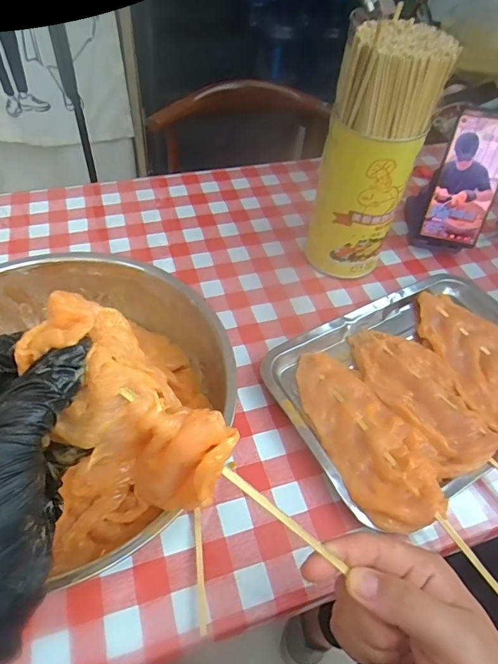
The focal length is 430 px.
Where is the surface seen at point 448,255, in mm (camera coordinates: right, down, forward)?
(263, -100, 568)

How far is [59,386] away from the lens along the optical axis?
200mm

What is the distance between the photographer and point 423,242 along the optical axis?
575mm

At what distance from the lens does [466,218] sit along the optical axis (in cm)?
53.9

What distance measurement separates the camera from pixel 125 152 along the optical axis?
1242 mm

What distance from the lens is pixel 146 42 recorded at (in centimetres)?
115.1

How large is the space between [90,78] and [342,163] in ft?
3.08

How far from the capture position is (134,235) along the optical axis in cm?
57.5

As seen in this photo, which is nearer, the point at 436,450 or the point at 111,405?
the point at 111,405

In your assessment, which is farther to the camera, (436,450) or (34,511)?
(436,450)

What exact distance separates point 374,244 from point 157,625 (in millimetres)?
434

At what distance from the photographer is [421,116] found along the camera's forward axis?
1.333ft

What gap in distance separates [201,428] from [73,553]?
0.505 ft

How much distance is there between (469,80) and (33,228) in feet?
3.14

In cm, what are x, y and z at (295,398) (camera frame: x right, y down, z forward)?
(4.6, 6.6, 43.1)

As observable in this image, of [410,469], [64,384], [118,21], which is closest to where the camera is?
[64,384]

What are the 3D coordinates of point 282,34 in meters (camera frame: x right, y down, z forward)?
(0.111, -0.972, 1.411)

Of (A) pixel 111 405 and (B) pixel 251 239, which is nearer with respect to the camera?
(A) pixel 111 405

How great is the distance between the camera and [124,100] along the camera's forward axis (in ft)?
3.79

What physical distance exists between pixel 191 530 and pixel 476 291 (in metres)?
0.40

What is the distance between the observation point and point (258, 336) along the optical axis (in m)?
0.49

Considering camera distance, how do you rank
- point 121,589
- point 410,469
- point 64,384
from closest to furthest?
1. point 64,384
2. point 121,589
3. point 410,469

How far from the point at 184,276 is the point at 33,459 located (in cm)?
37.4
